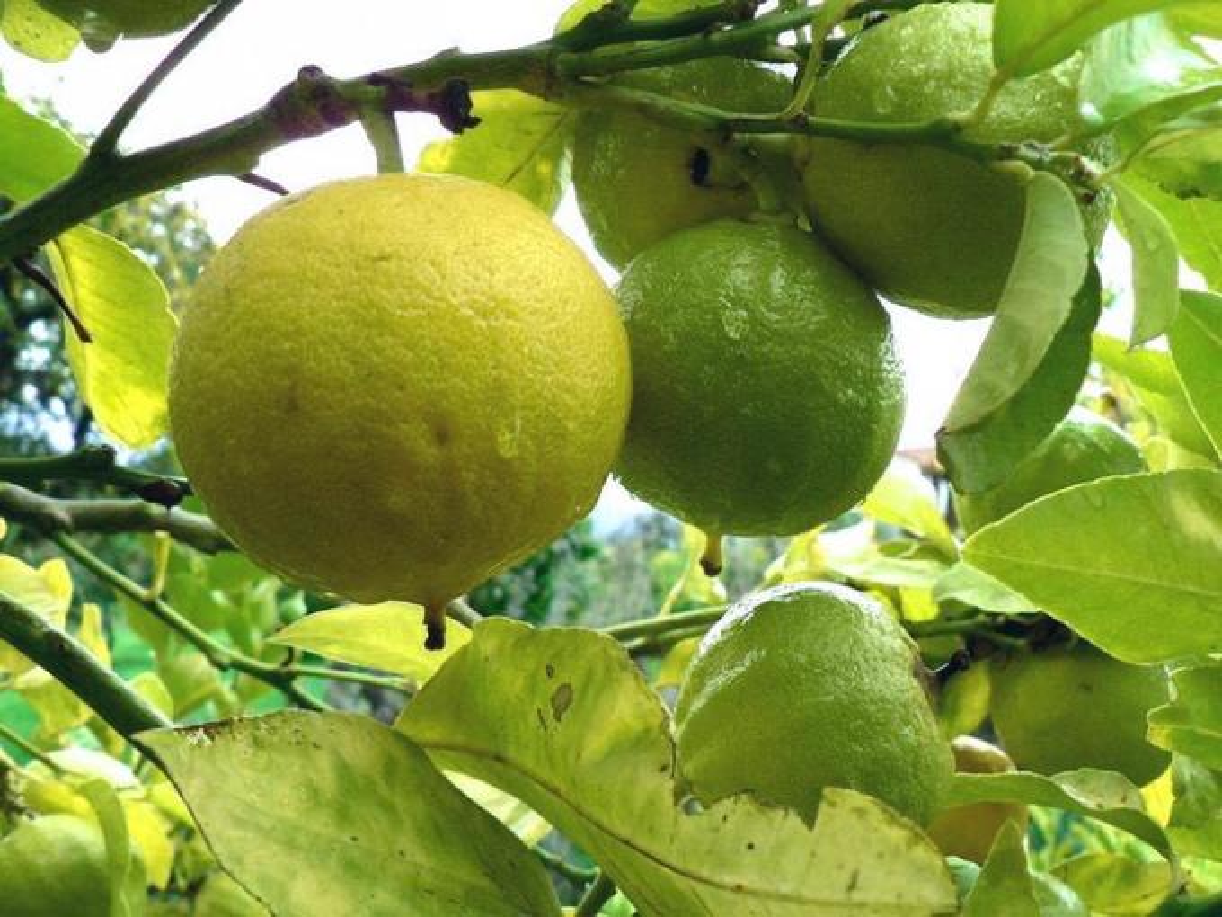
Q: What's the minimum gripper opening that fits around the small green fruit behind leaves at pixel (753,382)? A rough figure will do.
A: 6 centimeters.
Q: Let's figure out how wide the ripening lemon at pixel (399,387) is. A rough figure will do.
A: 7 centimeters.
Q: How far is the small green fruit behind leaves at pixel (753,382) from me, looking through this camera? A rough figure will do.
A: 36 centimeters.
